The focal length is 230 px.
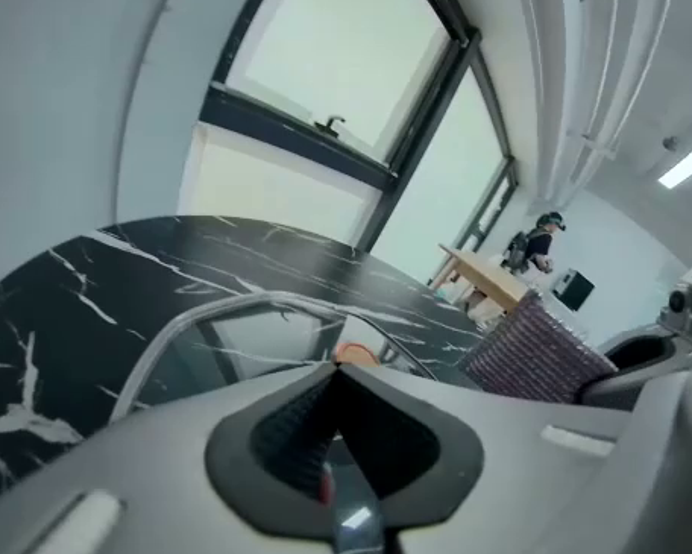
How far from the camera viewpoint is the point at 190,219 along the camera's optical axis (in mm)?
317

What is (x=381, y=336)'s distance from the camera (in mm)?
317

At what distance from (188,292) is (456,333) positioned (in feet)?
1.474

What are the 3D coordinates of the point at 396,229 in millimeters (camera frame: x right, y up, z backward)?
(334, 305, -1457)

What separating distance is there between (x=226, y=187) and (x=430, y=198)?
1.310m

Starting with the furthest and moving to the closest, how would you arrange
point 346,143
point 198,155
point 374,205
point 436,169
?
point 436,169 → point 374,205 → point 346,143 → point 198,155

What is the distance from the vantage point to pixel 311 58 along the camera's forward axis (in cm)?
52.6

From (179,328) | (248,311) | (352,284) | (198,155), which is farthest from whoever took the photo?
(198,155)

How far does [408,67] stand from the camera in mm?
727

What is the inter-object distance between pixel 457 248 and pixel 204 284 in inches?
107.75

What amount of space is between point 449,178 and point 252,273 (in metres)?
1.638

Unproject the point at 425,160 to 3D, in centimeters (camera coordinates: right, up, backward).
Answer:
(46.4, 66.2, -117.7)

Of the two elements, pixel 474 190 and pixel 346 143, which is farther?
pixel 474 190

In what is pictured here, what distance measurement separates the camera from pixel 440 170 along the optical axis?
4.415 feet

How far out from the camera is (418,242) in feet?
5.874

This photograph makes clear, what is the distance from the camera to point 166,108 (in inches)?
7.92

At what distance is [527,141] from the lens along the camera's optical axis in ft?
4.837

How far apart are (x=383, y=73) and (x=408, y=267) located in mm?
1542

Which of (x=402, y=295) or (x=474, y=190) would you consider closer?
(x=402, y=295)

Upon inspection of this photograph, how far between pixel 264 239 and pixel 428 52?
1.112 metres

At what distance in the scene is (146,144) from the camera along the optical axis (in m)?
0.214

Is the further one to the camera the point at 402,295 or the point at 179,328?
the point at 402,295

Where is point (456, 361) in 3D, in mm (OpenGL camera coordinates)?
(177, -139, -345)
